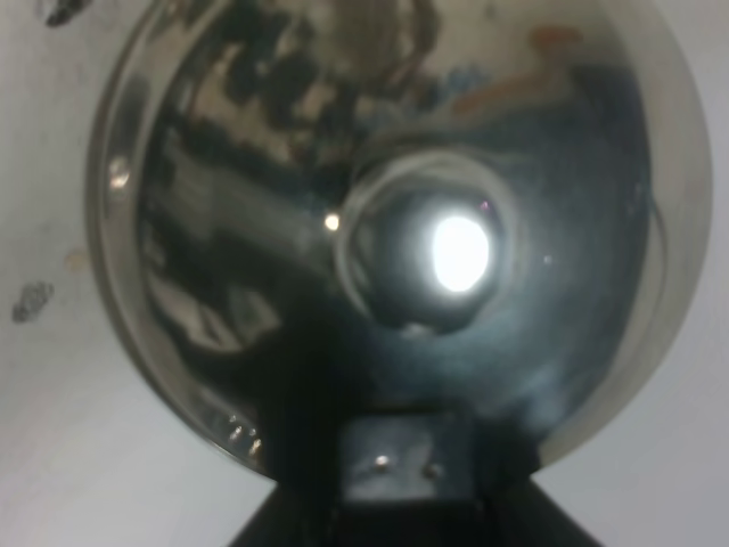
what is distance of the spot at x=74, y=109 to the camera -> Approximately 0.156 m.
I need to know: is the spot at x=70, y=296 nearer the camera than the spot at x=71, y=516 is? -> Yes.
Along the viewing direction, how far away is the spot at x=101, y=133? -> Approximately 0.159 m.
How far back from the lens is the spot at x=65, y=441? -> Approximately 0.218 m.
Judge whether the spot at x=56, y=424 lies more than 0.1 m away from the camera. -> Yes.
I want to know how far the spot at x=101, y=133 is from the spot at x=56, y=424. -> Approximately 0.099 m.
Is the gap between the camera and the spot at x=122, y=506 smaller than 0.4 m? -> Yes.
